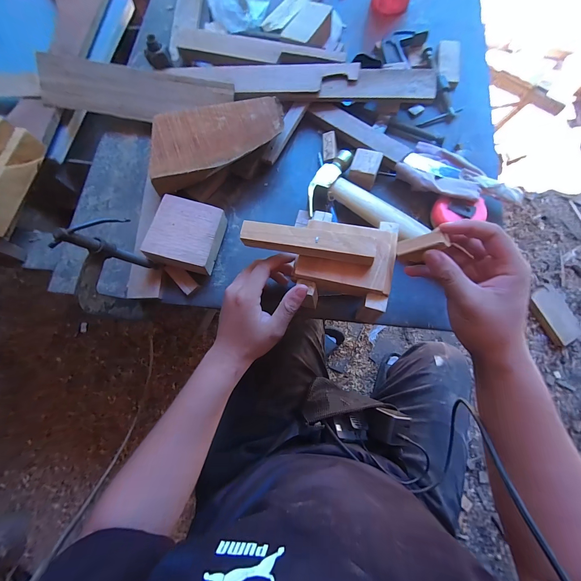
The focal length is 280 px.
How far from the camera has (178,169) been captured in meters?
0.381

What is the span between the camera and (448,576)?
220 millimetres

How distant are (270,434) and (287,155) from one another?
451 millimetres

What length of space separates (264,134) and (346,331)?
81.4 centimetres

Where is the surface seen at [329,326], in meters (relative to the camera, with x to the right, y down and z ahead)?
(0.145, 0.134, 1.029)

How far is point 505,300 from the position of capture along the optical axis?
9.84 inches

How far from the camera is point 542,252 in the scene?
1.167 m

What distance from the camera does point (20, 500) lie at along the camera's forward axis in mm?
887

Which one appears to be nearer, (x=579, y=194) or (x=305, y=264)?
(x=305, y=264)

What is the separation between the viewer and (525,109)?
1.257 m

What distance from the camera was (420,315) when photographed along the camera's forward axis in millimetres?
367

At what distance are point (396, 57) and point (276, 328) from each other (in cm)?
48.7

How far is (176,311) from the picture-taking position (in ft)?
3.452

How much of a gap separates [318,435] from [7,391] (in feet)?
3.710

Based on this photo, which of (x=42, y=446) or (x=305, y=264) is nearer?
(x=305, y=264)

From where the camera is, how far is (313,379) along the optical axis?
526 millimetres

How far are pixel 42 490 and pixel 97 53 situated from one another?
121.9 cm

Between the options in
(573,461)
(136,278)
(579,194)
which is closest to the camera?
(573,461)

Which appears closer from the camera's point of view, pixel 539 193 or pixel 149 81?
pixel 149 81

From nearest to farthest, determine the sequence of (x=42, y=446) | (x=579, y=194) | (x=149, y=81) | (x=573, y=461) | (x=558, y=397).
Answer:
(x=573, y=461)
(x=149, y=81)
(x=42, y=446)
(x=558, y=397)
(x=579, y=194)

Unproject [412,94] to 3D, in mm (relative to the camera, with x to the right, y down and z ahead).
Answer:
(181, -290, 411)

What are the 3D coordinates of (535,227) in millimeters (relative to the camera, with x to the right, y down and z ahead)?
(1053, -269, 1196)

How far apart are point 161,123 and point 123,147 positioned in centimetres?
11.2
